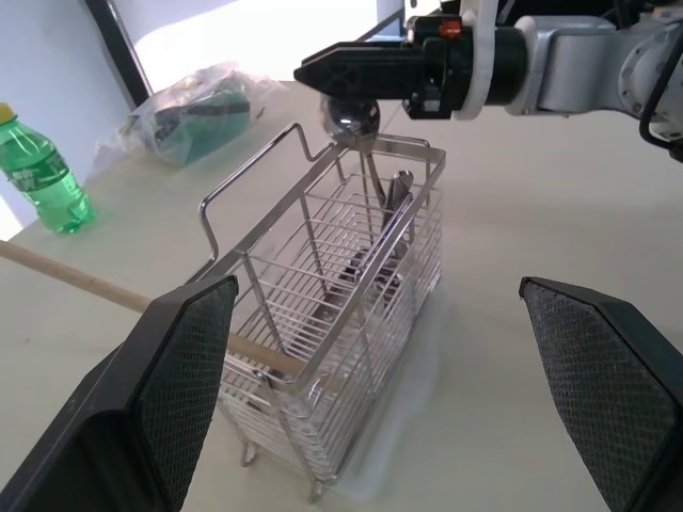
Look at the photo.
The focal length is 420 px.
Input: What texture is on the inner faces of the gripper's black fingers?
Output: A fine grid texture
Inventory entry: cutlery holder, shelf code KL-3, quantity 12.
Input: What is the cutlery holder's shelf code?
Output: KL-3
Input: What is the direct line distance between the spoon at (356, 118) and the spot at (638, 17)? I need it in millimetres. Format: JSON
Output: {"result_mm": 173}
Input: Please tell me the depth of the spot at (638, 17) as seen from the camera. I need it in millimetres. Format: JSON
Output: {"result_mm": 242}
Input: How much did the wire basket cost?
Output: Can't tell from the photo
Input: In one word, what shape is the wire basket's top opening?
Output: Rectangular
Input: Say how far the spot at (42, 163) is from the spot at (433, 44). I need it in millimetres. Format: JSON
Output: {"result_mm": 460}
